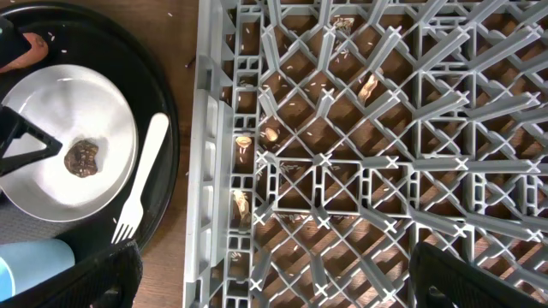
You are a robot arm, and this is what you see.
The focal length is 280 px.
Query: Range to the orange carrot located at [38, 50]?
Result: It's about 33.3 centimetres away.
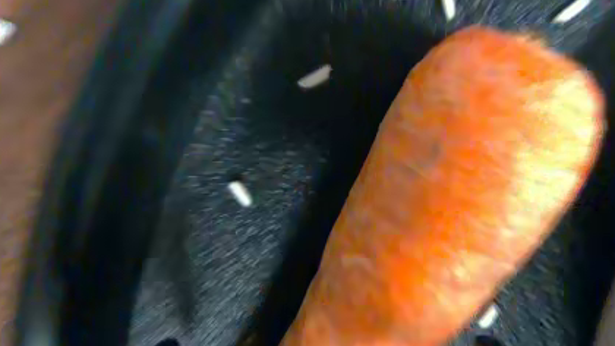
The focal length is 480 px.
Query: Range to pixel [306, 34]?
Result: It's about 9.1 centimetres away.
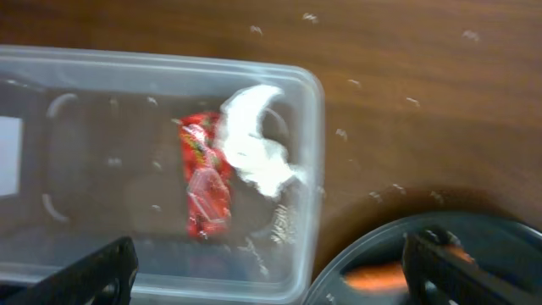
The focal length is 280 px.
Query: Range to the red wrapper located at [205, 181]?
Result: It's about 30.2 centimetres away.
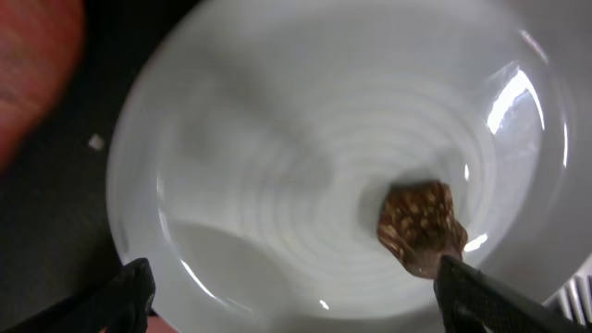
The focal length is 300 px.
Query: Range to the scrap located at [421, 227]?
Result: It's about 11.1 centimetres away.
